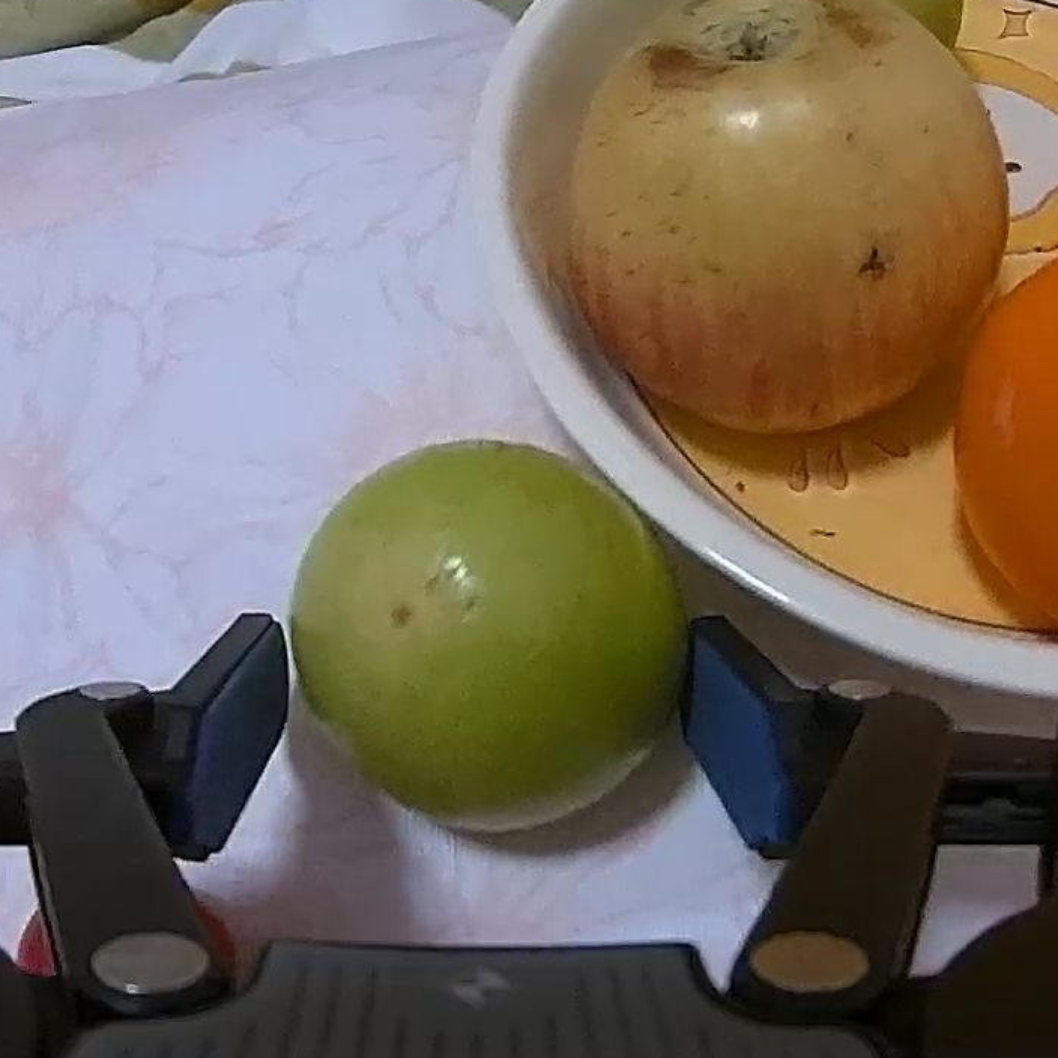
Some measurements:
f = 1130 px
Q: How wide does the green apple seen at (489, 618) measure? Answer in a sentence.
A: A grasp on the green apple seen at (489, 618) requires a jaw opening of about 4.4 centimetres.
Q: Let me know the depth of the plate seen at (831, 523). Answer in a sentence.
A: The camera is separated from the plate seen at (831, 523) by 17.4 centimetres.
